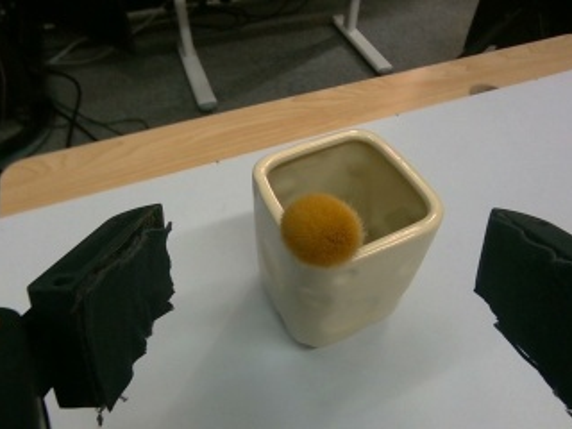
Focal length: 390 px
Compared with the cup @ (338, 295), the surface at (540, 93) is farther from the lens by 10 inches.
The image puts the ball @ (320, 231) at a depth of 5 inches.
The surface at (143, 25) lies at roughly 68 inches from the camera.
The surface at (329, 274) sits 7 inches from the camera.
